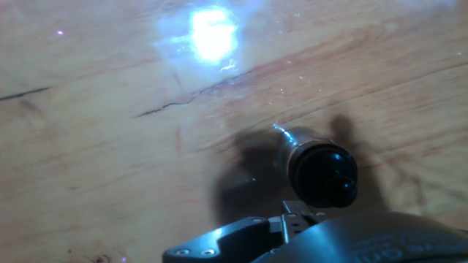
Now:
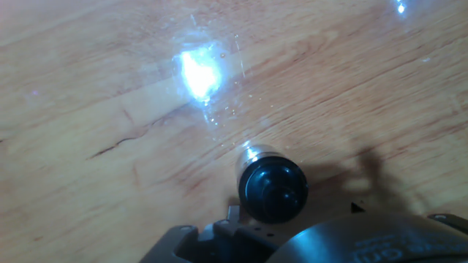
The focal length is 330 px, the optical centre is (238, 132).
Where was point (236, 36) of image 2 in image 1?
[297, 14]
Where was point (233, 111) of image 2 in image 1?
[281, 90]
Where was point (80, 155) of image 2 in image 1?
[125, 113]
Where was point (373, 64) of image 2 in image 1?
[425, 63]
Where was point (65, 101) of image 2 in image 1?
[116, 56]
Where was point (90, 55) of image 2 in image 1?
[147, 13]
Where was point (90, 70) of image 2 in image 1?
[145, 29]
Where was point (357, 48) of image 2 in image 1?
[413, 44]
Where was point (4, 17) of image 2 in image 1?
out of view
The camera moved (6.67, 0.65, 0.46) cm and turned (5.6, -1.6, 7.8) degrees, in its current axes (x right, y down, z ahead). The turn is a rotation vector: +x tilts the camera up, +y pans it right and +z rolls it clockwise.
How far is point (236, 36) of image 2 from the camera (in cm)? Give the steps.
Same point in image 1: (297, 14)
Lens distortion: small
Corrected for the turn = (297, 14) rotated by (-5.6, 1.6, -7.8) degrees = (291, 41)
Parallax in x = 291 - 236 = 55 px
Pixels from centre = 291 - 238 = 53 px
Depth = (focal length * move right - pixels from centre * move ahead) / parallax = (330 * 6.67 - 53 * 0.46) / 55 = (2201.1 - 24.38) / 55 = 2176.72 / 55 = 39.6 cm
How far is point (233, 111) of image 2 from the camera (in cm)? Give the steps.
Same point in image 1: (281, 90)
Lens distortion: small
Corrected for the turn = (281, 90) rotated by (-5.6, 1.6, -7.8) degrees = (286, 116)
Parallax in x = 286 - 233 = 53 px
Pixels from centre = 286 - 238 = 48 px
Depth = (focal length * move right - pixels from centre * move ahead) / parallax = (330 * 6.67 - 48 * 0.46) / 53 = (2201.1 - 22.08) / 53 = 2179.02 / 53 = 41.1 cm
